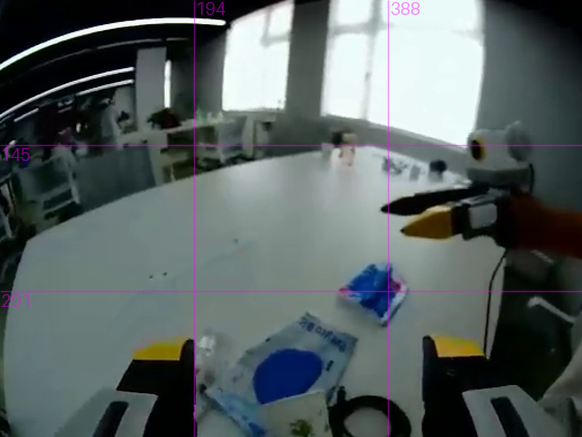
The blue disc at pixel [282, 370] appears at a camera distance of 0.29 m.
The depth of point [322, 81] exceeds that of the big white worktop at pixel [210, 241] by 1.98 m.
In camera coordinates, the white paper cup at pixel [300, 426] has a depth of 0.18 m.
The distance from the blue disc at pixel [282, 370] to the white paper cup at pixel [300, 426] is 0.11 m.
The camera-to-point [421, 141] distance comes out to 2.02 m.
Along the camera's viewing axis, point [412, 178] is 1.20 m out.
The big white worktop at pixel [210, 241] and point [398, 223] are 0.56 m apart.
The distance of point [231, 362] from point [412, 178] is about 1.24 m.
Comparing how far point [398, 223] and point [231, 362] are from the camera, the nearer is point [231, 362].
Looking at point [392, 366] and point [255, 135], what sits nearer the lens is point [392, 366].
